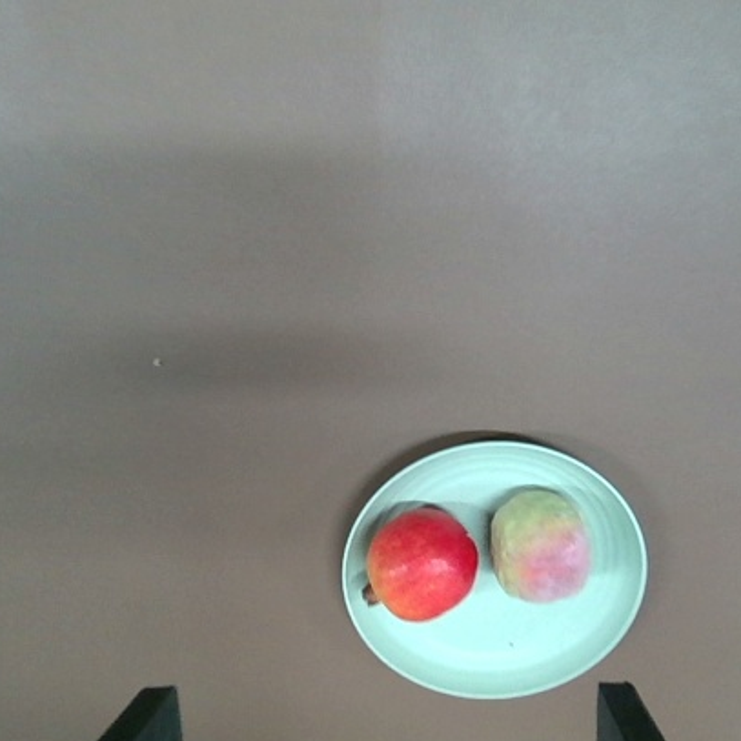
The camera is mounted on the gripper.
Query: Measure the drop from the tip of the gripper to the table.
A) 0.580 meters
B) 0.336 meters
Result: B)
